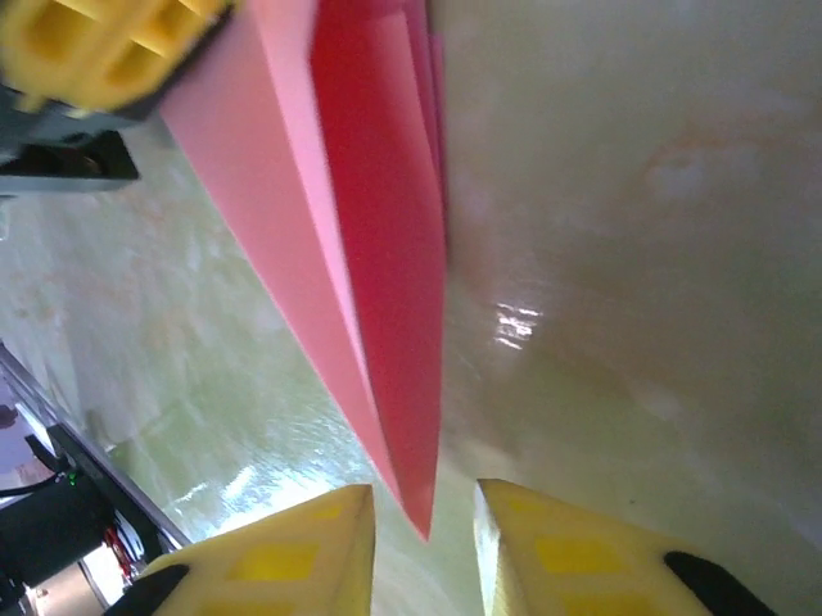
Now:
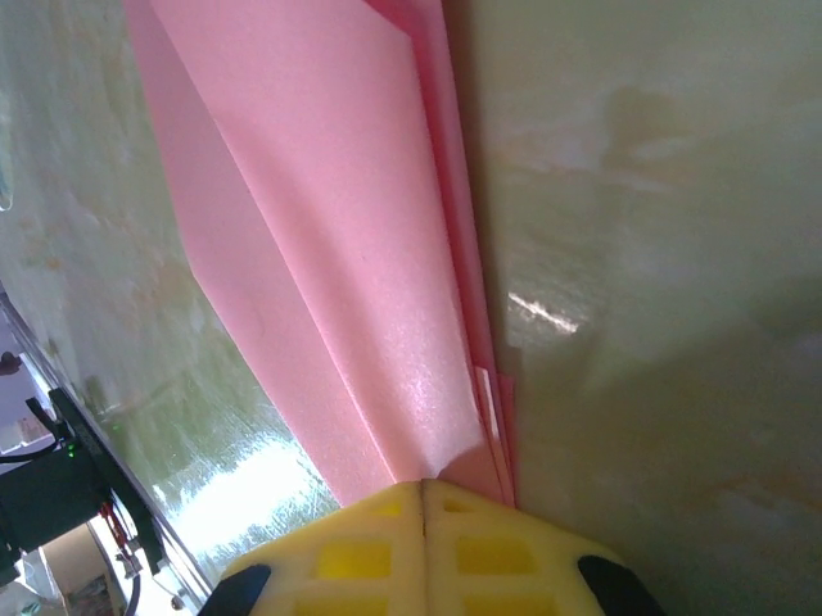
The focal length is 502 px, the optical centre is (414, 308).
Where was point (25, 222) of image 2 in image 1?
[24, 246]
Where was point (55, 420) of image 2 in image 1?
[55, 455]
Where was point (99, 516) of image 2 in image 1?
[104, 546]
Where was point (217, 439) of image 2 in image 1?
[223, 393]
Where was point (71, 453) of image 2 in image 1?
[72, 482]
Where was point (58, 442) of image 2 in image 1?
[58, 475]
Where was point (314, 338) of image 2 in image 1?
[307, 221]
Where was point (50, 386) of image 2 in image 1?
[48, 426]
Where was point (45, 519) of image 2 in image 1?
[50, 551]
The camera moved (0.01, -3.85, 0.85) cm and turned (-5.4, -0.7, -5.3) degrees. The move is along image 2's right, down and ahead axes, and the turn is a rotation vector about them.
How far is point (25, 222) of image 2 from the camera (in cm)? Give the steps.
Same point in image 1: (24, 246)
Lens distortion: small
Corrected for the turn = (24, 246) rotated by (5.4, 0.7, 5.3) degrees = (36, 162)
Shift in y = 162 - 222 = -60 px
Pixels from centre = 162 - 308 = -146 px
Depth = (focal length * move down - pixels from centre * move ahead) / shift = (502 * (-3.85) - (-146) * 0.85) / (-60) = (-1932.7 - (-124.1)) / (-60) = -1808.6 / (-60) = 30.1 cm
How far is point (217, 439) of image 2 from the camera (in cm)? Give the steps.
Same point in image 1: (223, 393)
Lens distortion: small
Corrected for the turn = (223, 393) rotated by (5.4, 0.7, 5.3) degrees = (227, 327)
Shift in y = 327 - 439 = -112 px
Pixels from centre = 327 - 308 = 19 px
Depth = (focal length * move down - pixels from centre * move ahead) / shift = (502 * (-3.85) - 19 * 0.85) / (-112) = (-1932.7 - 16.15) / (-112) = -1948.85 / (-112) = 17.4 cm
